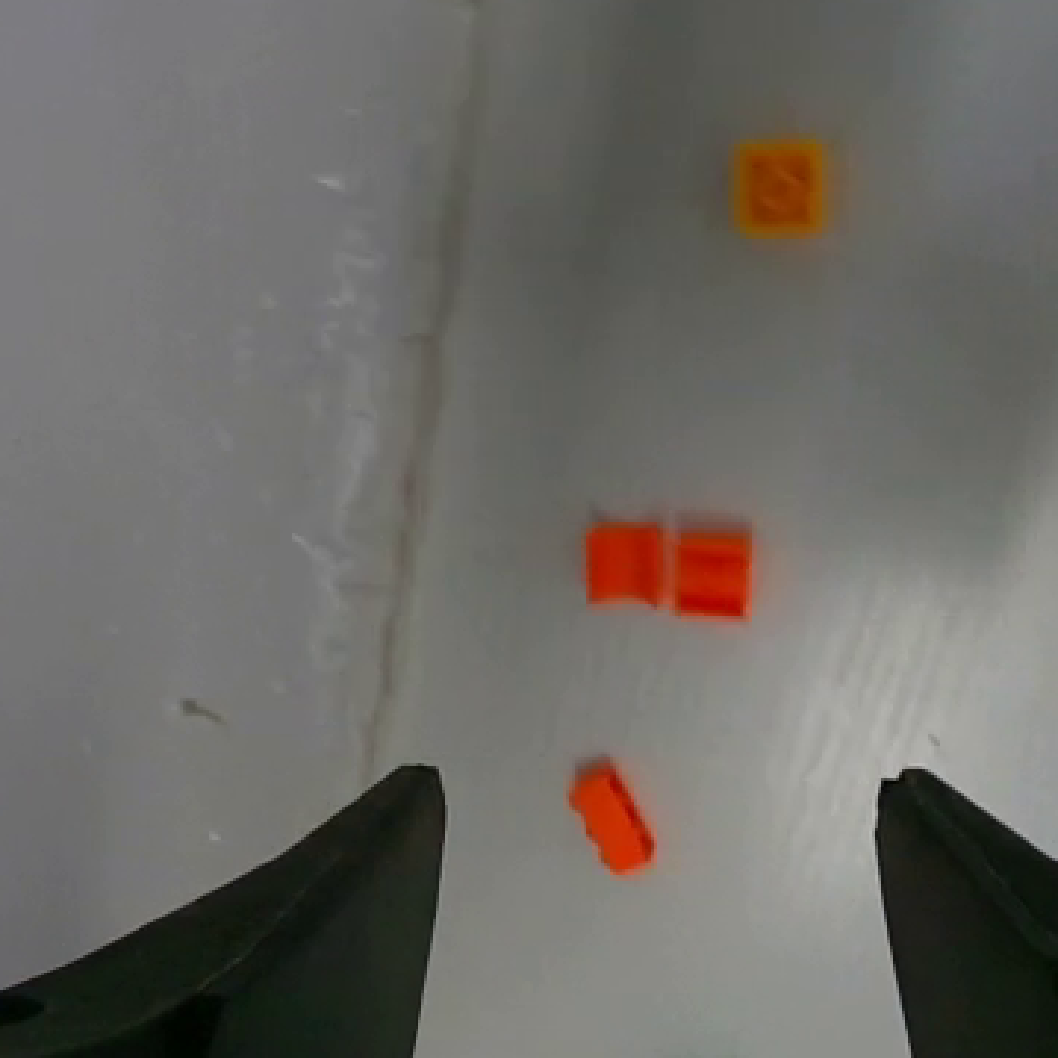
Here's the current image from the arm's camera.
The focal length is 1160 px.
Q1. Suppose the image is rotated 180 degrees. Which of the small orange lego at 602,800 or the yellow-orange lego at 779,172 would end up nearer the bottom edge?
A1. The yellow-orange lego

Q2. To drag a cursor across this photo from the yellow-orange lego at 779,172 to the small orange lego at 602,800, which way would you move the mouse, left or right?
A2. Left

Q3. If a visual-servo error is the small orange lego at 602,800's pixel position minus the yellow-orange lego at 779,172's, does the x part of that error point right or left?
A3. Left

